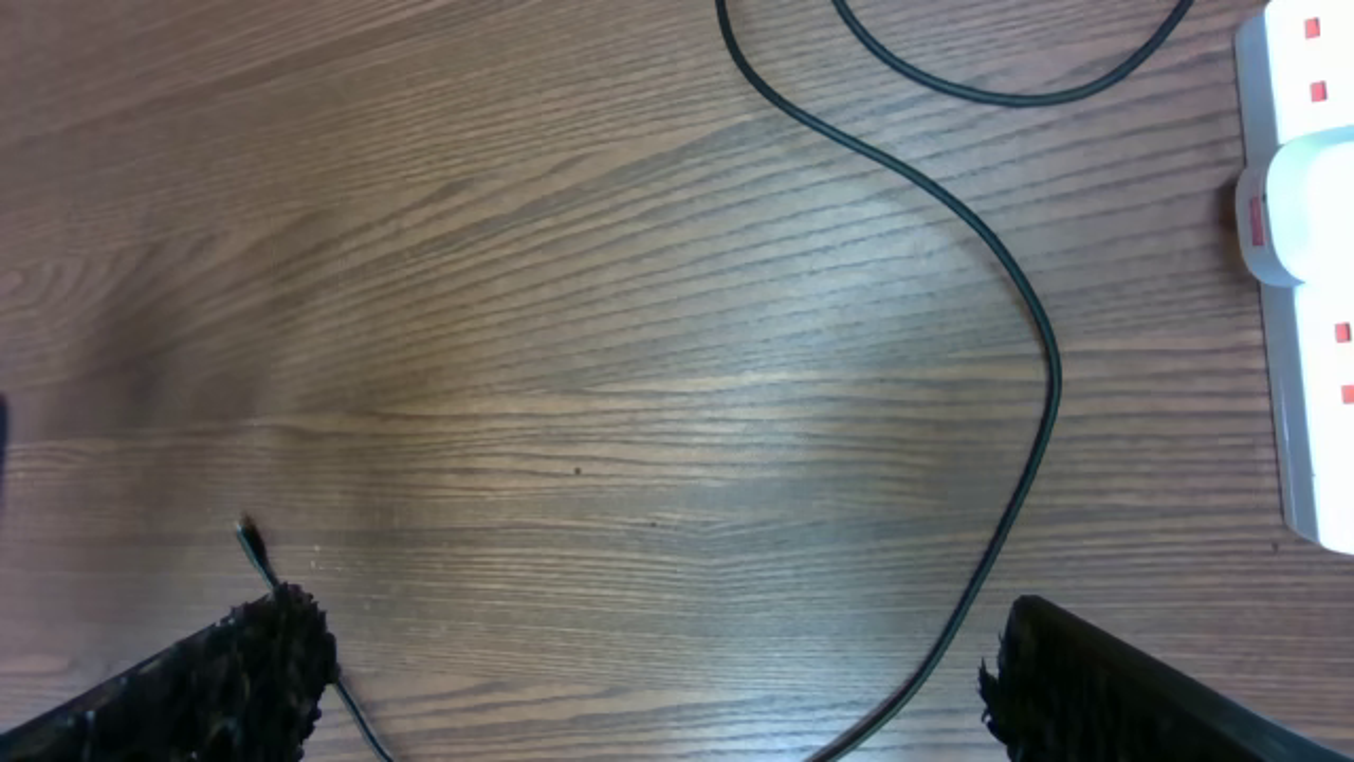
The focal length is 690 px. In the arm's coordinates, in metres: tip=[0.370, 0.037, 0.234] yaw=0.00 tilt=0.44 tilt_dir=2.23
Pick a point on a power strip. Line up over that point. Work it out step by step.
Power strip: pixel (1295, 43)
Where the gripper would land: (814, 409)
Error right in the picture ≈ 0.168 m
Error up in the picture ≈ 0.140 m
Picture right, in the arm's axes = (cos(yaw), sin(yaw)) = (cos(0.00), sin(0.00)) = (1.000, 0.000)
Picture up, in the arm's axes = (-sin(yaw), cos(yaw)) = (0.000, 1.000)
Move = error right × picture right + error up × picture up = 0.168 × (1.000, 0.000) + 0.140 × (0.000, 1.000) = (0.168, 0.140) m
Target = tip + move = (0.370, 0.037) + (0.168, 0.140) = (0.538, 0.177) m
Length of the move = √(0.168² + 0.140²) = 0.219 m
Lined up already (within 0.02 m)? 0.219 ≥ 0.02, so no
